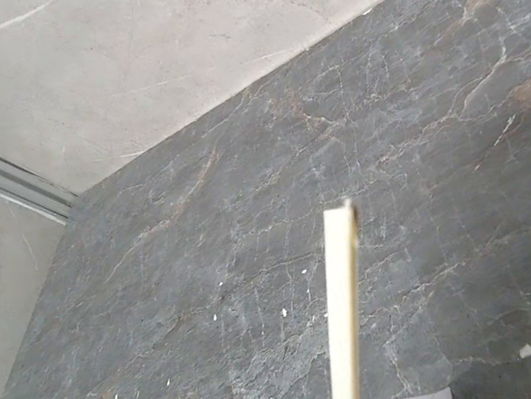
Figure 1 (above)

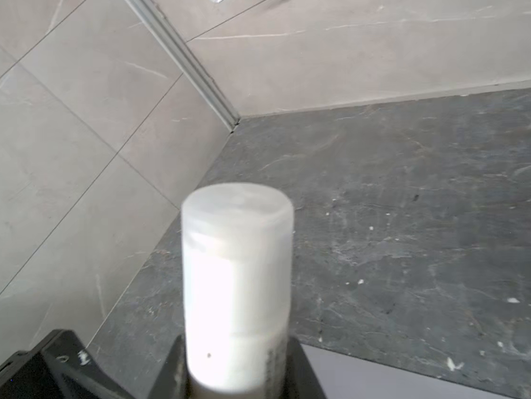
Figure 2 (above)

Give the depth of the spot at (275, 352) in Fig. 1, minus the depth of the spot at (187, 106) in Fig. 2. -539 millimeters
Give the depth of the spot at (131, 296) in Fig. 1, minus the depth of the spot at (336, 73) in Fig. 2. -129 millimeters
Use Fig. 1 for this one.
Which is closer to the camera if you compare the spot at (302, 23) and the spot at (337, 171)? the spot at (337, 171)
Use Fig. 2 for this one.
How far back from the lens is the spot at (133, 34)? roughly 709 millimeters
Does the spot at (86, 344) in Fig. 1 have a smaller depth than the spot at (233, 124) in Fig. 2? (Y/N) Y
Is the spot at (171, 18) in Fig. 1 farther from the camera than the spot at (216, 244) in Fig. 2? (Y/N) Y
